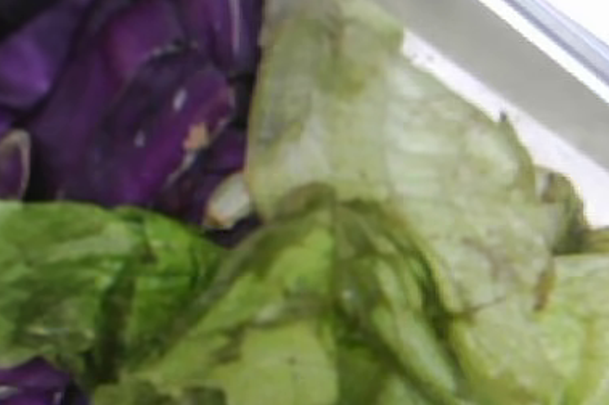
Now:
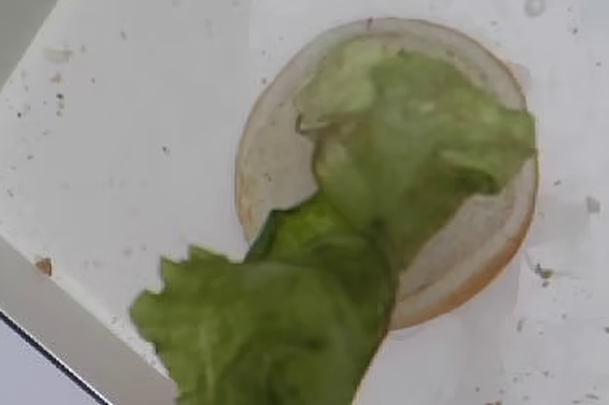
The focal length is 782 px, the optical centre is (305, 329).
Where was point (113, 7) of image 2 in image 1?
out of view
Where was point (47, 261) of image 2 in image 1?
out of view
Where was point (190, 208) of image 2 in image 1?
out of view
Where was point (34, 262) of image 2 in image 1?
out of view
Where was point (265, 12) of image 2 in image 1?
out of view
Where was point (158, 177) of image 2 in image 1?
out of view
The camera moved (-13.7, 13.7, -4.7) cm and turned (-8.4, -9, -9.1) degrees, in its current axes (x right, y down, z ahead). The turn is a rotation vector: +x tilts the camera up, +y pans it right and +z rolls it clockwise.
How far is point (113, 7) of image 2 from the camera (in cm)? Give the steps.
Same point in image 1: out of view, so can't triangulate
Depth by eye ≈ 25.3 cm
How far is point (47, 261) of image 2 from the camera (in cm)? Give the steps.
Same point in image 1: out of view, so can't triangulate
Depth by eye ≈ 28.3 cm
